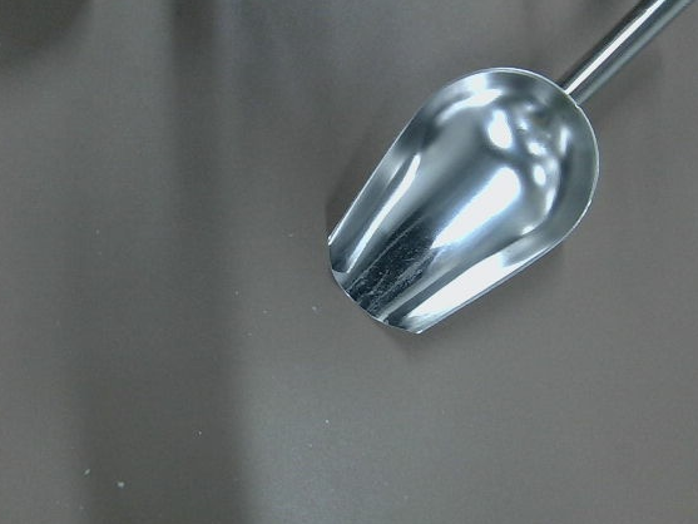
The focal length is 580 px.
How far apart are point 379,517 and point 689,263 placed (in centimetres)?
22.4

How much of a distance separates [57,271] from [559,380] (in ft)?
0.926

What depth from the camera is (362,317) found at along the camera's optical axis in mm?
320

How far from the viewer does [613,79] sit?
325 millimetres

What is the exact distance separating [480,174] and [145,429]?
22.6 cm

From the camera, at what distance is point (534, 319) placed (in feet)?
1.066

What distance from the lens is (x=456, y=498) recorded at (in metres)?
0.325

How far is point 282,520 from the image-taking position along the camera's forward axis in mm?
320

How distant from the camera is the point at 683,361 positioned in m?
0.330

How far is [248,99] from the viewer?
1.028 feet

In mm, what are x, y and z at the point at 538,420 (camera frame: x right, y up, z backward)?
(105, -88, -326)

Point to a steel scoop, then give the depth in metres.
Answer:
[464,197], 0.305 metres

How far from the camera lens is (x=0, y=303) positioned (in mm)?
308

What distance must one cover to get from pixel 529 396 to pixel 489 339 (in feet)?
0.129

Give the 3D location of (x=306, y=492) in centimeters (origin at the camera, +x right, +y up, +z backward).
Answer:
(-2.4, -12.7, -32.0)
